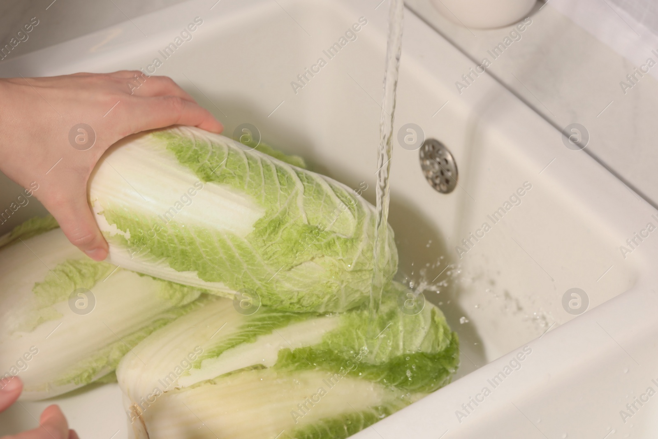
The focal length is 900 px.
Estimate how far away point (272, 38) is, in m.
0.749
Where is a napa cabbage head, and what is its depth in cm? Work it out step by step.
Location: (234, 221)
Opposite edges: (92, 177), (395, 269)
Size in pixels = sqrt((395 - 92)^2 + (269 - 177)^2) = 317 px
Actual size: about 22.0 cm
Depth = focal length * actual size / size in pixels = 900 * 22.0 / 317 = 62.5 cm
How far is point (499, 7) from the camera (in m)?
0.698
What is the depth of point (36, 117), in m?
0.602
